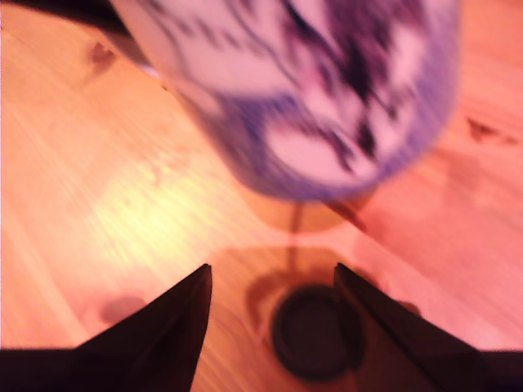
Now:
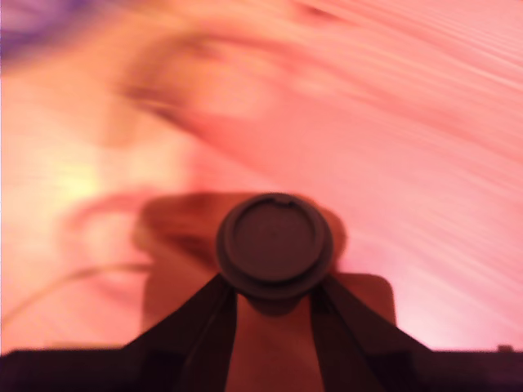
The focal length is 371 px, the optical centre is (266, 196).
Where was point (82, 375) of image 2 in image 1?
on the gripper
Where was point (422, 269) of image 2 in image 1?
out of view
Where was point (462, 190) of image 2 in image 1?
out of view
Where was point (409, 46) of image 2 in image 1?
out of view
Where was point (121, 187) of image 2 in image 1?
[303, 270]
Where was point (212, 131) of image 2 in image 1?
[391, 232]
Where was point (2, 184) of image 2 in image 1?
[197, 248]
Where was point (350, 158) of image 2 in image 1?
out of view
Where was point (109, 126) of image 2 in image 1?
[294, 212]
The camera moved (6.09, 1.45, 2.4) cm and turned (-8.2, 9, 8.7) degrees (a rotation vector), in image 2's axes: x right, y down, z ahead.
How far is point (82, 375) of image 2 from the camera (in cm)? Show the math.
Same point in image 1: it moves with the camera, so can't triangulate
Depth ≈ 5.3 cm
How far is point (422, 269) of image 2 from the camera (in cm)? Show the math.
Same point in image 1: out of view, so can't triangulate
Depth ≈ 14.7 cm
